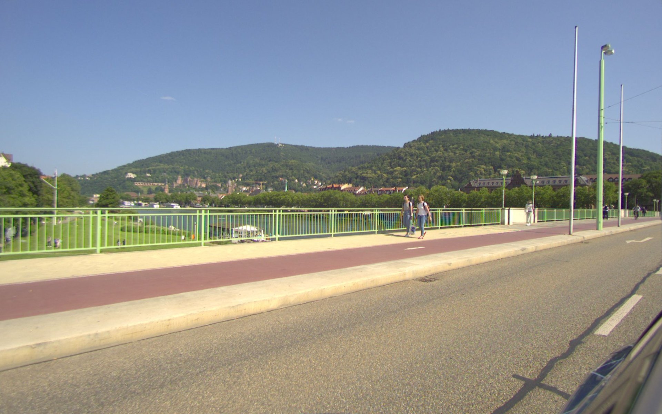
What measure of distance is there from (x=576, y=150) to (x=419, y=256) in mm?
13226

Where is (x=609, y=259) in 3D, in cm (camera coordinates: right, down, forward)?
(820, 156, 992)

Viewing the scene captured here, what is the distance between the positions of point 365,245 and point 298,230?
2.50 meters

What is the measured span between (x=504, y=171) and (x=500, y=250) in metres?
14.3

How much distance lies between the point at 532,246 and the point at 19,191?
278ft

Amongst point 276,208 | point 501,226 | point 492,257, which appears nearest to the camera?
point 492,257

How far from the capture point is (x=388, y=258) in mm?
8313

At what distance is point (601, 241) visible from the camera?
15.1 metres

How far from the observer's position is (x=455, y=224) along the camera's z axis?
729 inches

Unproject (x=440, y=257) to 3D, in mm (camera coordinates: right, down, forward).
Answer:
(2878, 1320, 8635)

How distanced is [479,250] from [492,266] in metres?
1.42

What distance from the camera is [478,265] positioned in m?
8.74

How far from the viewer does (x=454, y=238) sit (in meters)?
12.8

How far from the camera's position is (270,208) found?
10974mm

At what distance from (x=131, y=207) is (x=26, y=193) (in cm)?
8612

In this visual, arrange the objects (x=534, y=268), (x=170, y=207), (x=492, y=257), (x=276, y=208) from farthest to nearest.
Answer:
(x=276, y=208), (x=492, y=257), (x=170, y=207), (x=534, y=268)

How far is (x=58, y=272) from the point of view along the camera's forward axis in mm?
6054

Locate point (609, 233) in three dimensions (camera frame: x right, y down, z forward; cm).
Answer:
(1565, 161, 1896)

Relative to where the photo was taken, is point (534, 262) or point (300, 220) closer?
point (534, 262)

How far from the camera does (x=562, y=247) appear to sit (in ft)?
42.0

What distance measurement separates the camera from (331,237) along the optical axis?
41.2 ft

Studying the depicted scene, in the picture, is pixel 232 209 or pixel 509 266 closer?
pixel 509 266

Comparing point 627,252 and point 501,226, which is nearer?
point 627,252
